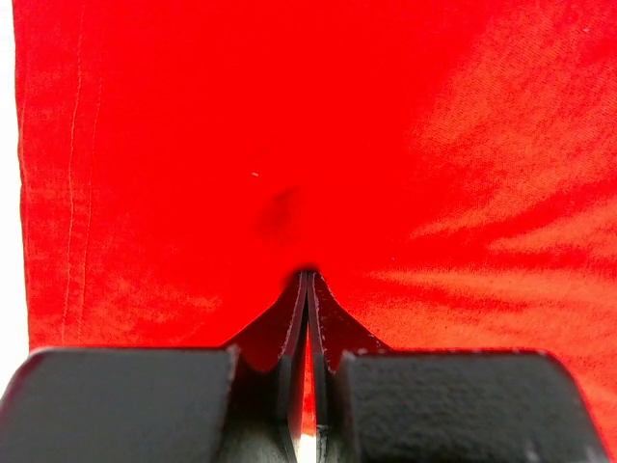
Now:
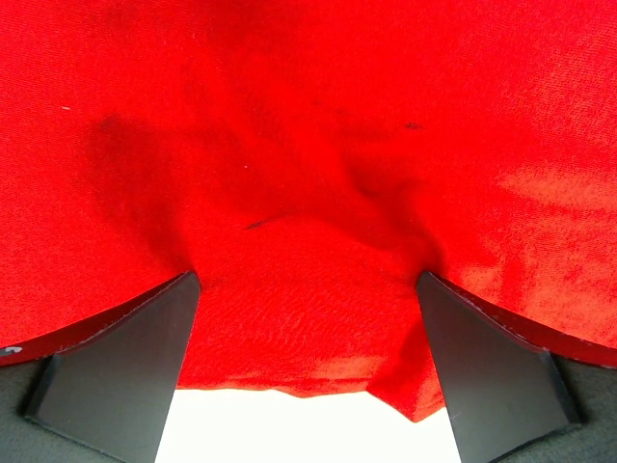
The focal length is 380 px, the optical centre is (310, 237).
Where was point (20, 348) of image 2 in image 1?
on the gripper
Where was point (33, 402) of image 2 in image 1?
on the gripper
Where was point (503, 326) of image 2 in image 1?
on the gripper
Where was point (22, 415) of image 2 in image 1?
on the gripper
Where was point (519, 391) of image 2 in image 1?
on the gripper
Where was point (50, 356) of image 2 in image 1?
on the gripper
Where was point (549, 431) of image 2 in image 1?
on the gripper
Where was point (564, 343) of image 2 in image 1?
on the gripper
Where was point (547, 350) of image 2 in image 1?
on the gripper
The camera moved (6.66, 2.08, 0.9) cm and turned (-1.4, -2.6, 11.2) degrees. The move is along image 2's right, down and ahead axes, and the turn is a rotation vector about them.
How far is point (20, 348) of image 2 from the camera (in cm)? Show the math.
Match in image 1: it moves with the camera, so can't triangulate
Estimated depth ≈ 7.6 cm
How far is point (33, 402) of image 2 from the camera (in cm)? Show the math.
Match in image 1: it moves with the camera, so can't triangulate
Estimated depth ≈ 6.3 cm
